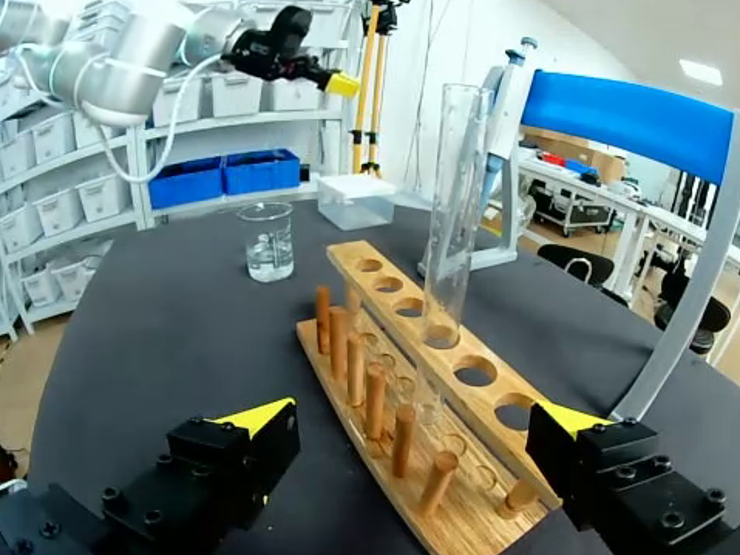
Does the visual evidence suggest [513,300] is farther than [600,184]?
No

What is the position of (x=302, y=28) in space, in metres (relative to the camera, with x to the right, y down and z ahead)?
(-0.107, -0.338, 0.344)

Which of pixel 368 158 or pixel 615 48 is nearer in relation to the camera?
pixel 368 158

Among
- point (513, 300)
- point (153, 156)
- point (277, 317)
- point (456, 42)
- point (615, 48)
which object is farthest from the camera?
point (615, 48)

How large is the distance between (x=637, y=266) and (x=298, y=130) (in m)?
3.198

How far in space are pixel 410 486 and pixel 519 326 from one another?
0.220 metres

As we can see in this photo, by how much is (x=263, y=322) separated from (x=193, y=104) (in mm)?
1526

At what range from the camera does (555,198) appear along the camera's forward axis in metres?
2.782

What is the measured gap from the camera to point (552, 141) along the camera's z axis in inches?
107.10

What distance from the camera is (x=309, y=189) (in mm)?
1784

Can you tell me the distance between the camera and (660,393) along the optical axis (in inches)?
8.20

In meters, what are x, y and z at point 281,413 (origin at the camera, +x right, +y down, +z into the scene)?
(-0.030, 0.044, 0.098)

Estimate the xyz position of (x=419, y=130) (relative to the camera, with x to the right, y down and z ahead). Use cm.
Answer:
(37.3, -120.6, 246.4)

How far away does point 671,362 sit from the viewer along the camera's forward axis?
15.3cm

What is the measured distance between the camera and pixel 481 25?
7.217 feet

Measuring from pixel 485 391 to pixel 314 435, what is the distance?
130 millimetres

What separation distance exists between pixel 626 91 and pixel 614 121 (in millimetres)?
33

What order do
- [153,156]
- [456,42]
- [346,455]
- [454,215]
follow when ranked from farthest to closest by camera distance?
[456,42]
[153,156]
[346,455]
[454,215]

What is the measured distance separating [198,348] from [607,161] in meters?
3.567

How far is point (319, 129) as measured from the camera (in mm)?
2144

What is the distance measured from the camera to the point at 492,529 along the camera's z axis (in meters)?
0.128

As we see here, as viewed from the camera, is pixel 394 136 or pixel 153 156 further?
pixel 394 136

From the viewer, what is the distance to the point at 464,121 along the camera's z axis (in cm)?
11.9
